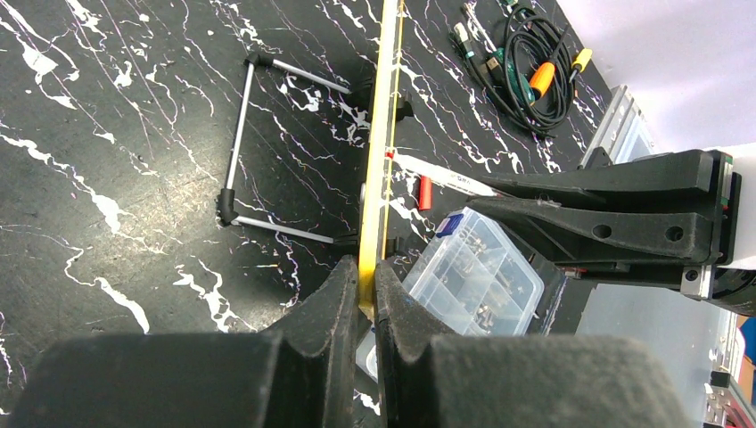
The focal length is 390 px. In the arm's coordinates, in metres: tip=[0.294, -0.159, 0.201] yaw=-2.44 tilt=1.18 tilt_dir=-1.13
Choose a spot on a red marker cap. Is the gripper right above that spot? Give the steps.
Red marker cap: pixel (424, 193)
Where the gripper would land: (241, 285)
Error right in the image ≈ 0.179 m
Error up in the image ≈ 0.103 m
Image right, in the arm's axes = (cos(yaw), sin(yaw)) = (cos(-2.44), sin(-2.44)) = (-0.764, -0.645)
Image up, in the arm's axes = (-sin(yaw), cos(yaw)) = (0.645, -0.764)
Move = error right × image right + error up × image up = 0.179 × (-0.764, -0.645) + 0.103 × (0.645, -0.764) = (-0.070, -0.194) m
New position = tip + move = (0.294, -0.159) + (-0.070, -0.194) = (0.224, -0.353) m
Distance to move = √((-0.070)² + (-0.194)²) = 0.206 m
Lined up (within 0.02 m)? 0.206 ≥ 0.02, so no
